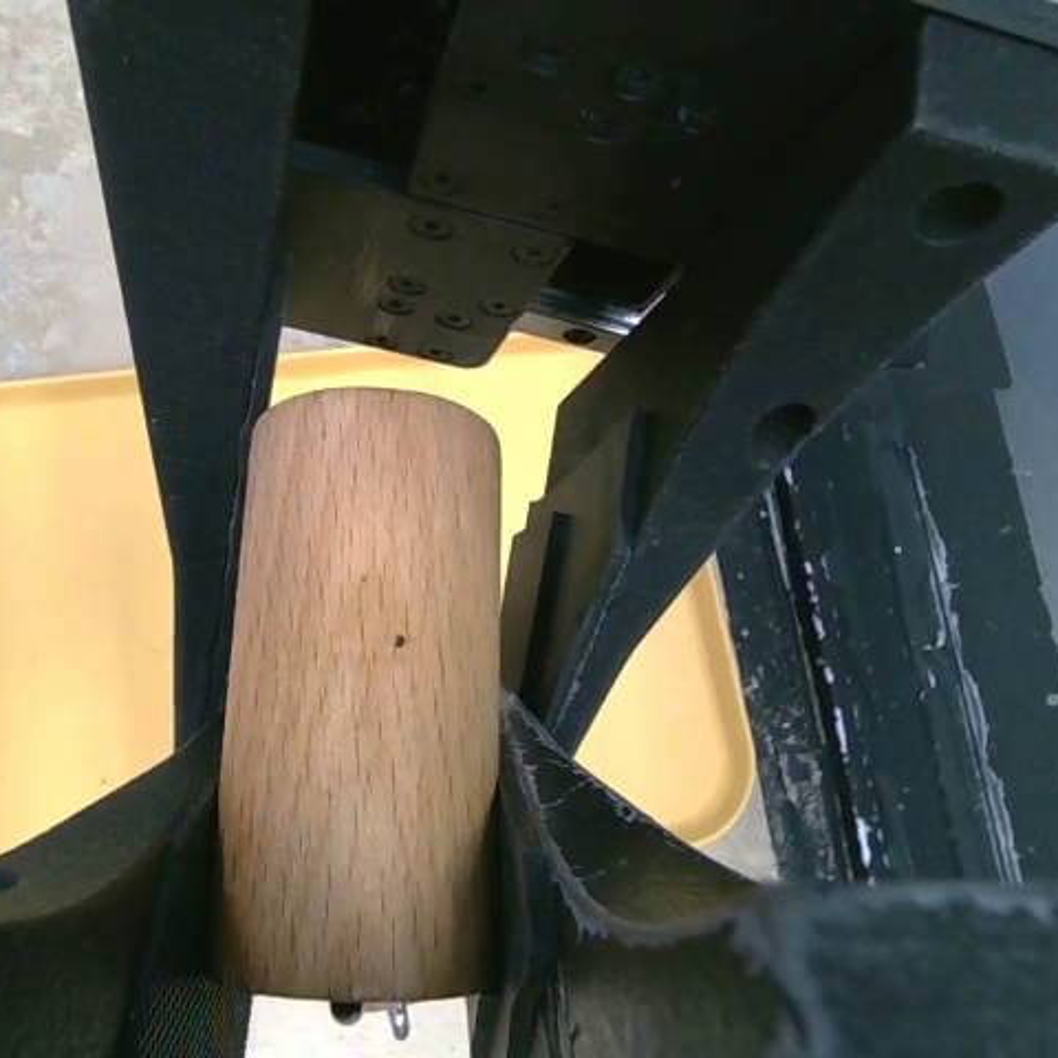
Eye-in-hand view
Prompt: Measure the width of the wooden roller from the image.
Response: 2.8 cm

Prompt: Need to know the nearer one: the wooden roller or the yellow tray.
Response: the wooden roller

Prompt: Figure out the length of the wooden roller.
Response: 5.8 cm

